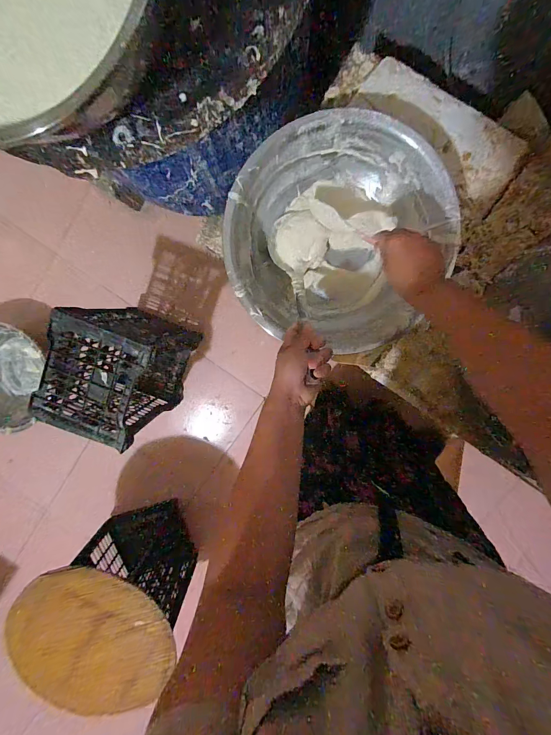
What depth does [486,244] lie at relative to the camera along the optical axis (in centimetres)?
60.6

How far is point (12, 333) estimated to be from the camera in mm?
1220

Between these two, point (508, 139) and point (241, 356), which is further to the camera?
point (241, 356)

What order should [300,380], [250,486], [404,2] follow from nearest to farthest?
[250,486] → [300,380] → [404,2]

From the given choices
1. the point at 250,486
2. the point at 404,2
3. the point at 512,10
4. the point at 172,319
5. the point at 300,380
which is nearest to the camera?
the point at 250,486

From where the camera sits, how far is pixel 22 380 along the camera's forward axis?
134.9 cm

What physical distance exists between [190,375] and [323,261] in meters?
0.84

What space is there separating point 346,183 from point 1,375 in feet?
4.88

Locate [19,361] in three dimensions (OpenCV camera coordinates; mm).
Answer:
(-1088, -29, 1332)

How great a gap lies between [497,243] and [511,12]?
388mm

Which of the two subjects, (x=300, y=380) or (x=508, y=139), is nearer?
(x=300, y=380)

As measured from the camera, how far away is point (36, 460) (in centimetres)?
133.8

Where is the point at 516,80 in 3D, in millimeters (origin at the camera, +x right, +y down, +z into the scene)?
(459, -549, 606)

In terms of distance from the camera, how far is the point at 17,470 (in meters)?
1.26

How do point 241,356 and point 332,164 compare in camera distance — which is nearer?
point 332,164

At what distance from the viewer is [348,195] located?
61.5cm

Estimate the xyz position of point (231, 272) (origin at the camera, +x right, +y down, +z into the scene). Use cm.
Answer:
(-7.5, -16.2, 53.5)

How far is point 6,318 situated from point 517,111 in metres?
1.66

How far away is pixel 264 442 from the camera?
0.41 metres

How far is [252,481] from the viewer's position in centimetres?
39.1

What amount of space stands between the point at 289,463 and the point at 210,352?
925 mm

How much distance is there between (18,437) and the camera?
4.116 ft

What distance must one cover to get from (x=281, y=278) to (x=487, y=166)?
426 mm
